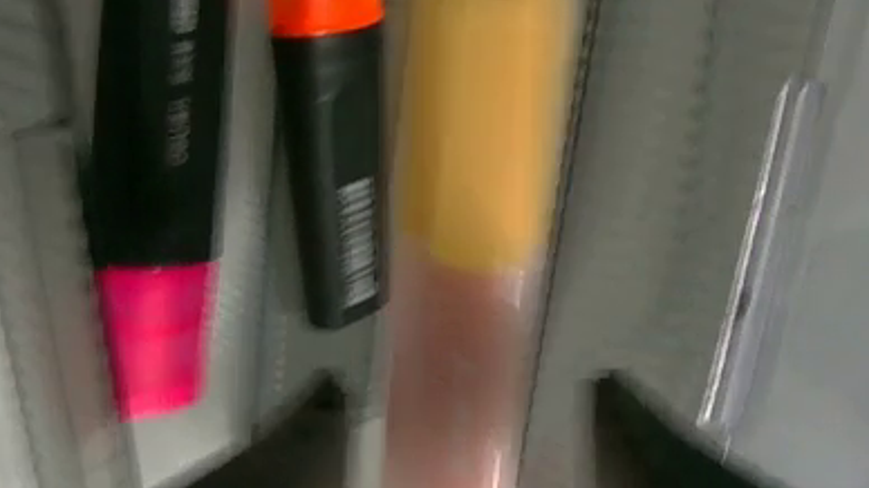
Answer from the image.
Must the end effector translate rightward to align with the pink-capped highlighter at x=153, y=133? Nope
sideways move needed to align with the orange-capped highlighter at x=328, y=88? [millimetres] 29 millimetres left
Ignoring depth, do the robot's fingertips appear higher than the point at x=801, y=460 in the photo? Yep
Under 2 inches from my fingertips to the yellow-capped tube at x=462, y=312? Yep
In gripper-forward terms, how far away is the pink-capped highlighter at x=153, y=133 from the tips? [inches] Approx. 1.7 inches
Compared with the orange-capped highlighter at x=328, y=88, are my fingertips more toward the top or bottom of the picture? Bottom
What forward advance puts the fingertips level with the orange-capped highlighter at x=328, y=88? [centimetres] Approx. 6.8 centimetres
